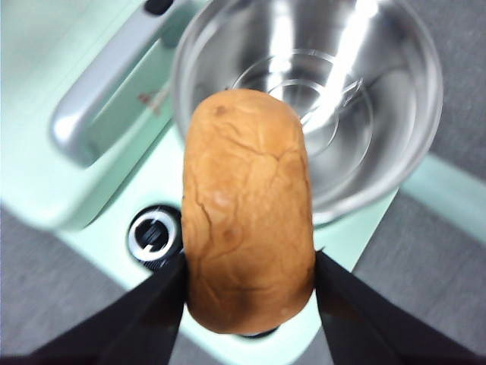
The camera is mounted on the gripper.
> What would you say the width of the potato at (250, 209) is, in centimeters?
Close to 4.3cm.
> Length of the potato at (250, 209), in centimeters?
It's 8.4cm long.
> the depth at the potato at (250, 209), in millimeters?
105mm, roughly.
